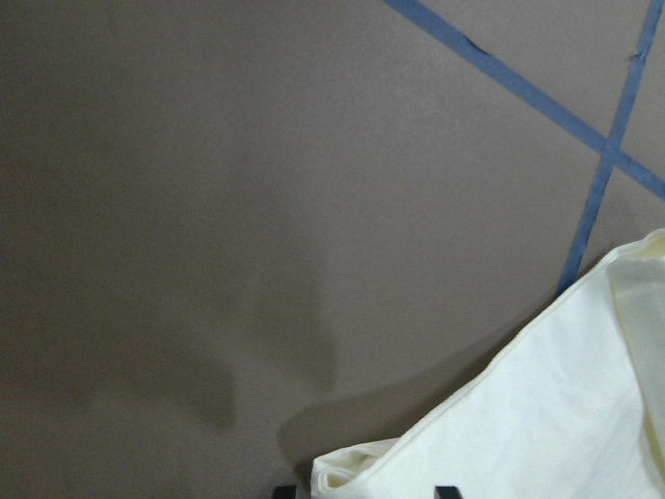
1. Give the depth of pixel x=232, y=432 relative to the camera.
roughly 18.3 centimeters
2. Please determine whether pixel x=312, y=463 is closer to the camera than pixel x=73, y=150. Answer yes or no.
no
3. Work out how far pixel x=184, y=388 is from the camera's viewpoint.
roughly 17.7 centimeters
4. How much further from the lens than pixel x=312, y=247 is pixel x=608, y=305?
roughly 5.8 centimeters
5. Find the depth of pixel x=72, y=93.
roughly 16.3 centimeters
